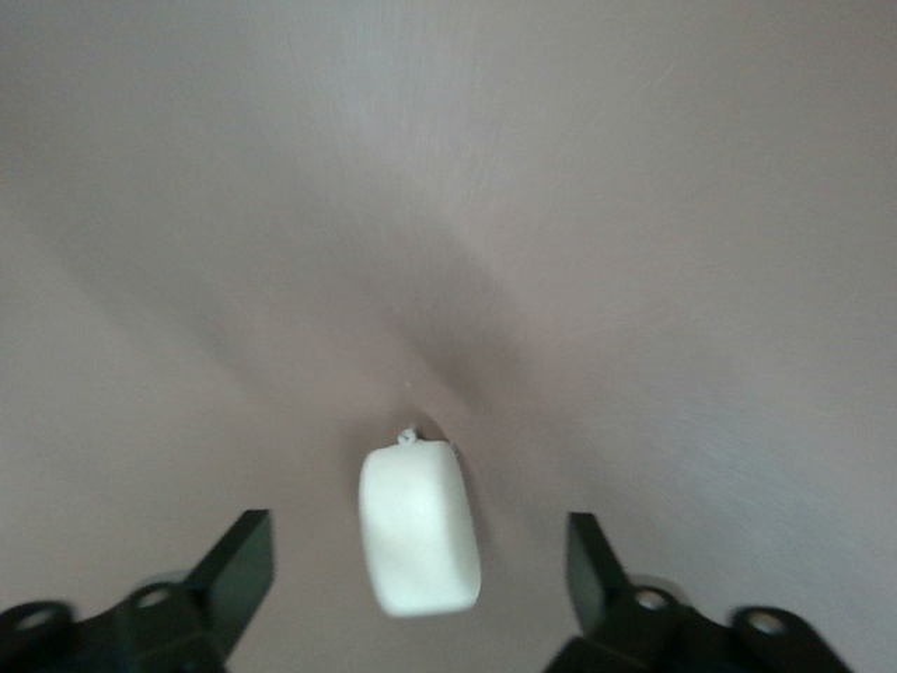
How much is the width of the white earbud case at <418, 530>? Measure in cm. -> 4.3cm
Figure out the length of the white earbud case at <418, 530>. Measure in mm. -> 69mm
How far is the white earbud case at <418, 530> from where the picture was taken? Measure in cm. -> 19.7cm
